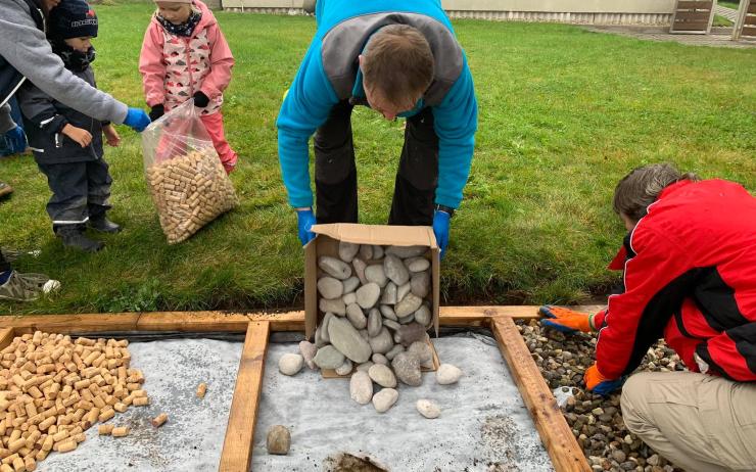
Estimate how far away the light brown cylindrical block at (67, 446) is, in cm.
185.0
